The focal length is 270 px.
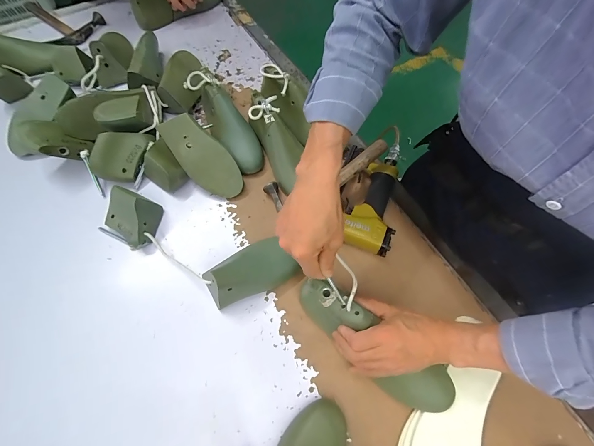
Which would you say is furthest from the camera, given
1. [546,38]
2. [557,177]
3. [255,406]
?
[255,406]

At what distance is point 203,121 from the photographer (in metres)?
0.608

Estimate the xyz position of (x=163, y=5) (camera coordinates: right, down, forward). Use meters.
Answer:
(-0.348, -0.565, 0.710)

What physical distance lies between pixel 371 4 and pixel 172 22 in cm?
70.1

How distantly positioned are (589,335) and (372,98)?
0.306 metres

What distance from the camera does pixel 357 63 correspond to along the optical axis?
0.294m

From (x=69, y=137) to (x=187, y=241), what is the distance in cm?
29.9

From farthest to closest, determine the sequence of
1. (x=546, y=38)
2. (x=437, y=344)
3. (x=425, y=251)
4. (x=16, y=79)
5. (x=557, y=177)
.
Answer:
(x=16, y=79) → (x=425, y=251) → (x=437, y=344) → (x=557, y=177) → (x=546, y=38)

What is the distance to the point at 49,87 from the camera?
1.747 feet

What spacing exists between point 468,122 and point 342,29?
0.165 metres

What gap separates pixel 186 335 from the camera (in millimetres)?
433

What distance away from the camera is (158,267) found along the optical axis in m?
0.473

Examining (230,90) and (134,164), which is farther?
(230,90)

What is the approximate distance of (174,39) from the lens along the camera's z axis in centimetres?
71.8

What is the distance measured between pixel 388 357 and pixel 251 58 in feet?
2.362

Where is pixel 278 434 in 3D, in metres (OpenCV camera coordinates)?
(-0.025, 0.291, 0.377)

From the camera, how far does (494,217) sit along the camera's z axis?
33.7cm

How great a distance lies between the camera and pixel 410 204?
19.97 inches

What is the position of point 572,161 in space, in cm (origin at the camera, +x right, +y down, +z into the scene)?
(20.1, -4.5, 19.9)

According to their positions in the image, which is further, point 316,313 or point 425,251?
point 425,251

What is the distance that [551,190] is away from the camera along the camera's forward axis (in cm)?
21.8

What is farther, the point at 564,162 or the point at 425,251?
the point at 425,251

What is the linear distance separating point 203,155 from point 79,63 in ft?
1.304
